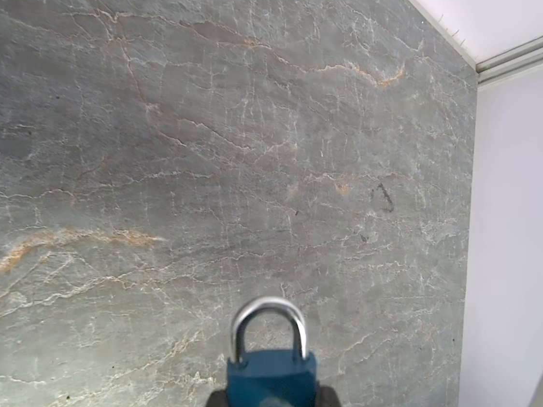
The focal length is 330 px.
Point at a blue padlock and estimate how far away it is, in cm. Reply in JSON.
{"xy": [269, 391], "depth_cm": 8.4}
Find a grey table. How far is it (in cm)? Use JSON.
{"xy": [147, 140], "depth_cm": 26.7}
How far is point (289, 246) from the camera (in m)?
0.342
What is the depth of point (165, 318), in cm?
26.8
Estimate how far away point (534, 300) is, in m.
0.486
